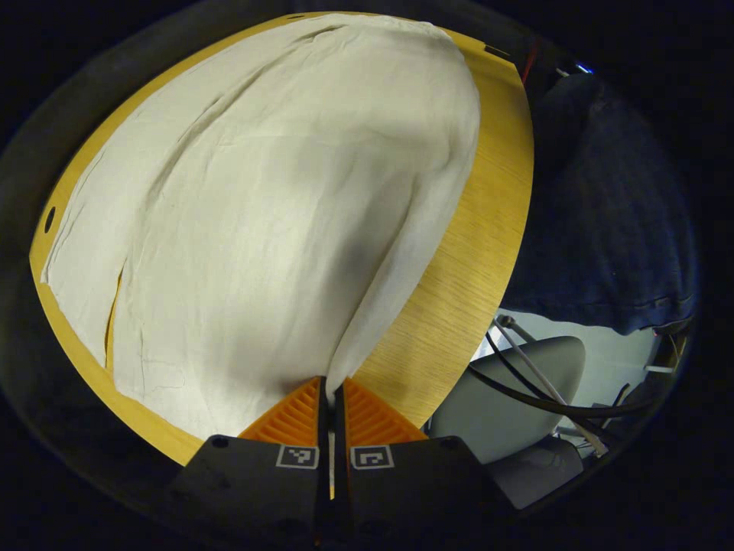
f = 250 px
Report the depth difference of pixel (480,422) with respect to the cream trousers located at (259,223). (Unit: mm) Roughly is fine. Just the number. 248
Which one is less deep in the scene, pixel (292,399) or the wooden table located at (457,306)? pixel (292,399)
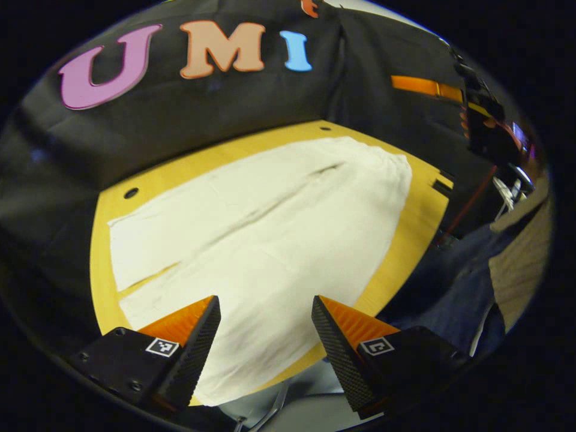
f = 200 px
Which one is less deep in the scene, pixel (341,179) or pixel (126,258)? pixel (126,258)
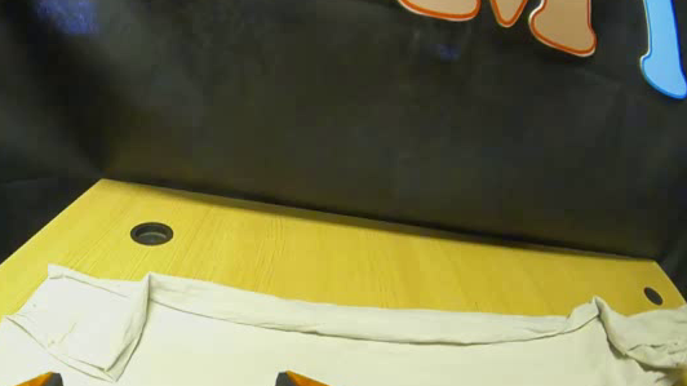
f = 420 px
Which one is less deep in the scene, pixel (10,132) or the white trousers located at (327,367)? white trousers located at (327,367)
